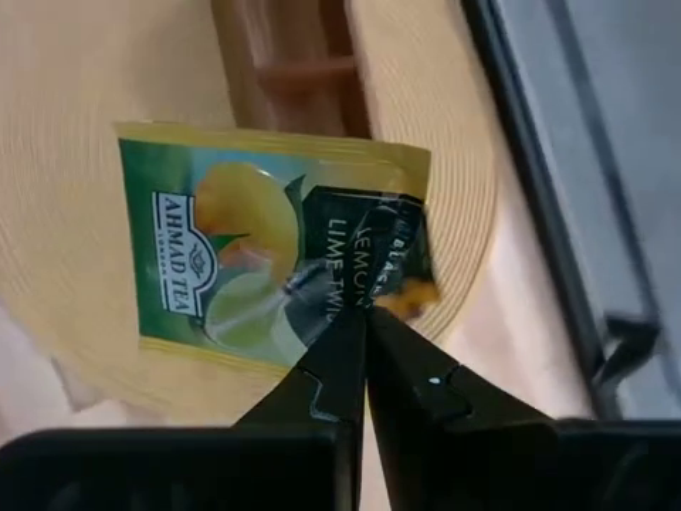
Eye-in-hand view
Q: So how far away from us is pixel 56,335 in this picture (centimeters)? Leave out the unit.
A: 26.2
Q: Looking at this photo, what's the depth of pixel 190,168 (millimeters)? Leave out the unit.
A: 117
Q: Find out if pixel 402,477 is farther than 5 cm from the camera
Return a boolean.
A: true
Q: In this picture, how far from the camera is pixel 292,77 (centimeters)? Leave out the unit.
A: 28.2
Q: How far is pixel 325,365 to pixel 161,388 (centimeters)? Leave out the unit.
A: 24.3
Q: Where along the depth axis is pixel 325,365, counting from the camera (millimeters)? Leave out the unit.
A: 74
